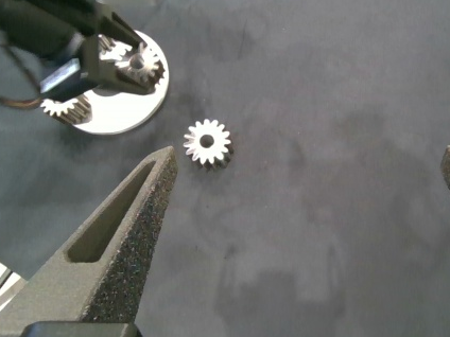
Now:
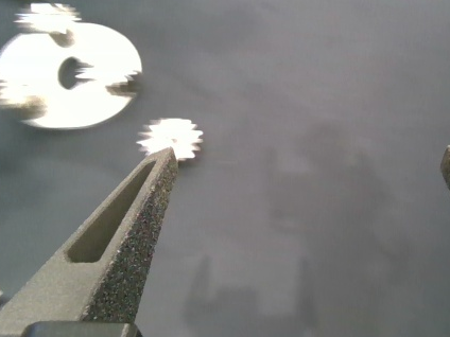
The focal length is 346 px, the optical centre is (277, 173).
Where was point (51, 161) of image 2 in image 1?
[94, 164]
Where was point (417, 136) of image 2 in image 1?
out of view
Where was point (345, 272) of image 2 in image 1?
[384, 274]
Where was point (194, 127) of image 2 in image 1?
[224, 128]
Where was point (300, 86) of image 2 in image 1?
[335, 81]
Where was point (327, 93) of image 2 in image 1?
[363, 87]
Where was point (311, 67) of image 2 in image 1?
[345, 60]
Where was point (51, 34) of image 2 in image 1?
hidden
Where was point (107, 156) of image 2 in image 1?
hidden
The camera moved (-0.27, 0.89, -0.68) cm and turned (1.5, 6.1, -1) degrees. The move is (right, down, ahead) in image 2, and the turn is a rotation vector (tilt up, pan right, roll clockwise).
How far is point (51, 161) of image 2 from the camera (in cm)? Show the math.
Same point in image 1: (94, 164)
Lens distortion: small
Corrected for the turn = (94, 164) rotated by (-1.5, -6.1, 1) degrees = (44, 169)
Parallax in y = 169 - 161 = 8 px, too small to triangulate
Estimated depth ≈ 37.6 cm
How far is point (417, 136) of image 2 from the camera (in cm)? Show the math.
Same point in image 1: out of view, so can't triangulate
Estimated depth ≈ 43.1 cm
